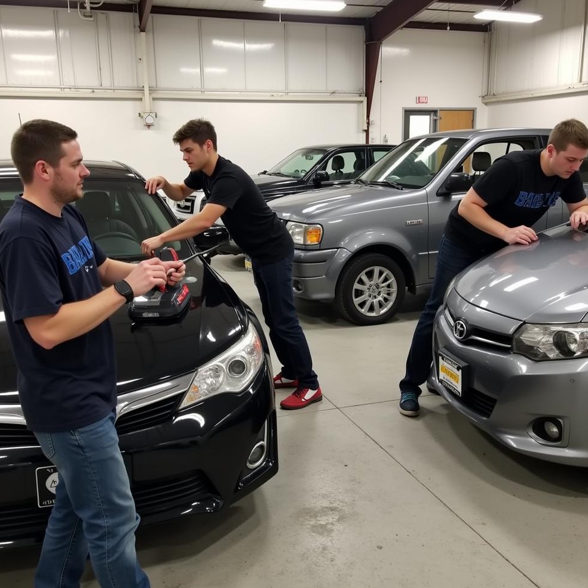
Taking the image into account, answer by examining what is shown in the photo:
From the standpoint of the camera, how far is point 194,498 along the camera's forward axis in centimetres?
205

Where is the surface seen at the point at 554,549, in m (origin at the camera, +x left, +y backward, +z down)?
(-1.02, -2.26, 1.00)

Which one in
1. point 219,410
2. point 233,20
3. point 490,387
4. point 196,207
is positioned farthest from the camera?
point 233,20

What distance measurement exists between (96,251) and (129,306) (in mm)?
611

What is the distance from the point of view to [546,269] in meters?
2.78

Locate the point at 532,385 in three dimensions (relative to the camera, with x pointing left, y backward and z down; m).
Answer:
(-0.98, -2.39, 0.38)

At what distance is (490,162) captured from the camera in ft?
17.5

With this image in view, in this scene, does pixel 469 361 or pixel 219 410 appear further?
pixel 469 361

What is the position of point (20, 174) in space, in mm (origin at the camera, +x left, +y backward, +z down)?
(670, -1432, -291)

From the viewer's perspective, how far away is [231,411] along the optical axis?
209 centimetres

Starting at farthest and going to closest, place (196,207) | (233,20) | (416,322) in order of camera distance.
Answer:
1. (233,20)
2. (196,207)
3. (416,322)

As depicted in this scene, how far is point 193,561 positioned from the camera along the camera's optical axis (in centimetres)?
222

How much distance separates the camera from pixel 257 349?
2380 millimetres

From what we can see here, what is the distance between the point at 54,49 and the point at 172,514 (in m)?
11.7

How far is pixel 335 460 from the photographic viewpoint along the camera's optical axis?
9.77 feet

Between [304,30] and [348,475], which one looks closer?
[348,475]

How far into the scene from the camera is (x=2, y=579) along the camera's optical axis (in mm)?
2135

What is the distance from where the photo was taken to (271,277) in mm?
3333

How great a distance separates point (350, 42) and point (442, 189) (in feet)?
31.4

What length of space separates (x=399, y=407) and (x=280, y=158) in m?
10.5

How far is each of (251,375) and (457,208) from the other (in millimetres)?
1660

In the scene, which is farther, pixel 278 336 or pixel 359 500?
pixel 278 336

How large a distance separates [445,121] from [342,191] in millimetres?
10160
